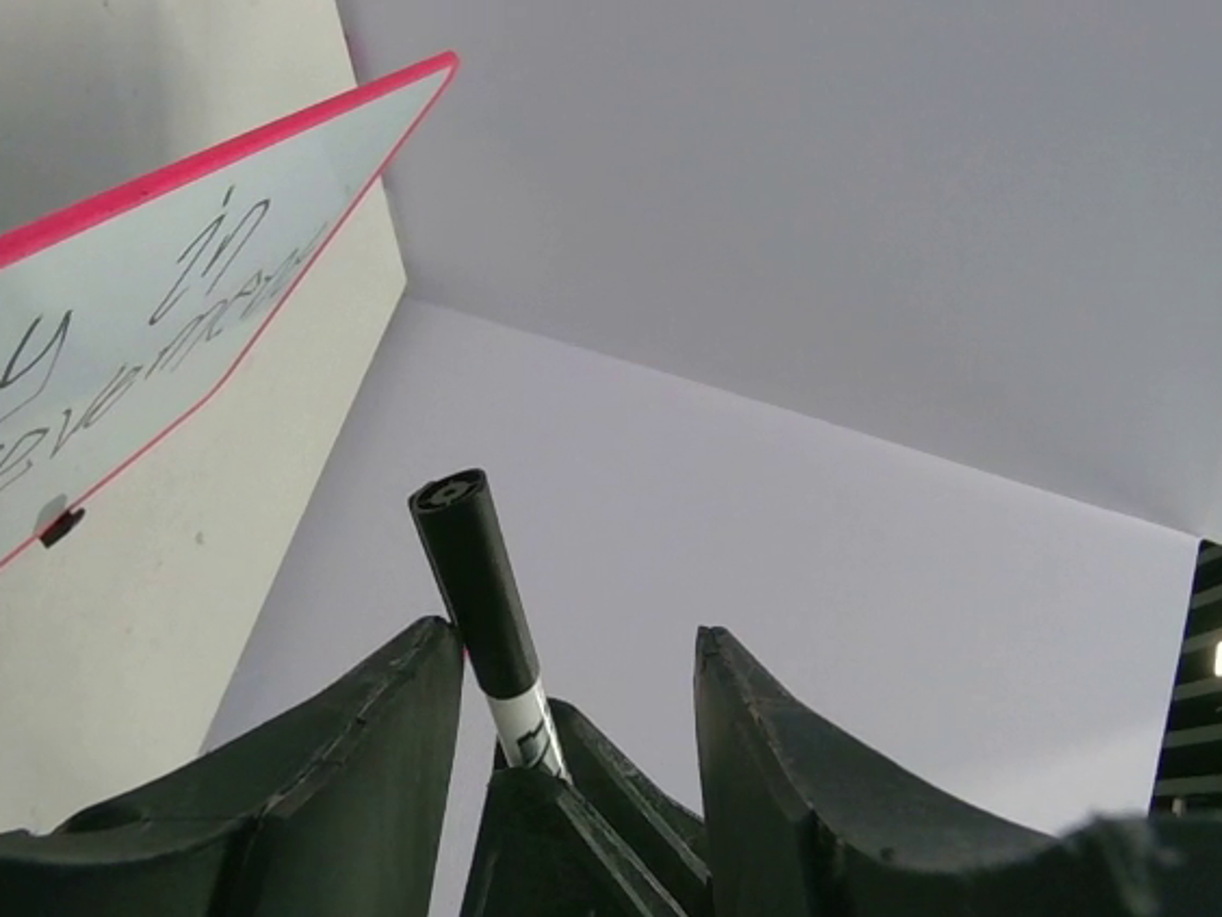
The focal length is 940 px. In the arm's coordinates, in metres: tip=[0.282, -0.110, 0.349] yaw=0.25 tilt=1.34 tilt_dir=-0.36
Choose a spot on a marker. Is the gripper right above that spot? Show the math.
Marker: at (451, 504)
Going straight down, the gripper lands at: (511, 621)
Offset right in the image ~ 0.014 m (measured parallel to the ground, though from here the point appears left of the landing spot)
Offset up in the image ~ 0.013 m
Image right, in the arm's axes = (cos(yaw), sin(yaw)) = (cos(0.25), sin(0.25)) = (0.969, 0.247)
Image up, in the arm's axes = (-sin(yaw), cos(yaw)) = (-0.247, 0.969)
Move = offset right * image right + offset up * image up = 0.014 * (0.969, 0.247) + 0.013 * (-0.247, 0.969) = (0.010, 0.016) m
Target = tip + move = (0.282, -0.110) + (0.010, 0.016) = (0.292, -0.094) m
Length of the move = sqrt(0.010**2 + 0.016**2) = 0.019 m
Lined up (within 0.02 m)? 0.019 < 0.02, so yes
